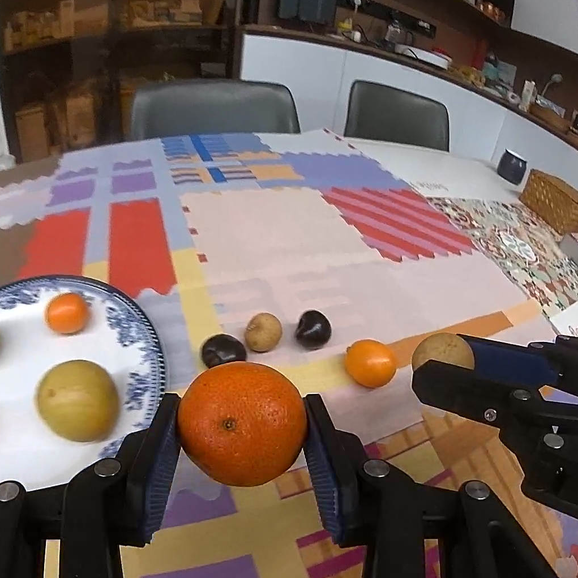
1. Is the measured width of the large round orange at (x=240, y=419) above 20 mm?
Yes
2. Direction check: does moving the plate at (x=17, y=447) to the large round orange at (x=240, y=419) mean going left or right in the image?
Right
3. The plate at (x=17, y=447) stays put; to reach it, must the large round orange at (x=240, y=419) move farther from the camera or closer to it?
Farther
